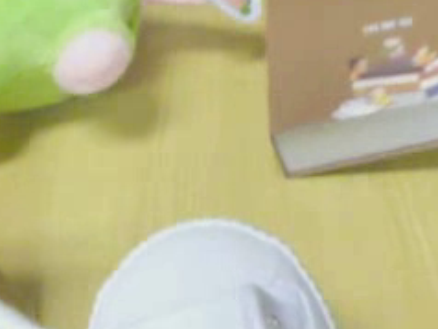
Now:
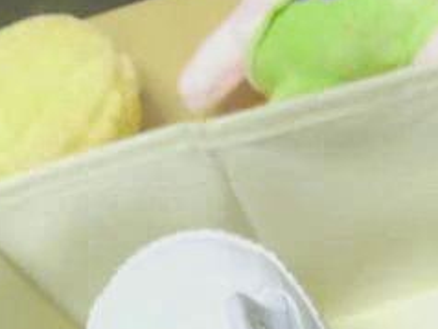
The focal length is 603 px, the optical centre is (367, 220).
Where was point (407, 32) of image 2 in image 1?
[57, 32]
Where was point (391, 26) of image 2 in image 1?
[43, 25]
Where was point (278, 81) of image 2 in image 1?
out of view
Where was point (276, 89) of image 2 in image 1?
out of view
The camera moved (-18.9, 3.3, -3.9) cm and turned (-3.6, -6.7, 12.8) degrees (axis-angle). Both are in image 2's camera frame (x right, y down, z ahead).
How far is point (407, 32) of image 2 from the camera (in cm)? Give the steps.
In image 1: (57, 32)
Lens distortion: too large to triangulate
Estimated depth: about 34.5 cm
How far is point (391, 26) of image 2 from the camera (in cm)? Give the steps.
In image 1: (43, 25)
Lens distortion: too large to triangulate
Estimated depth: about 34.3 cm
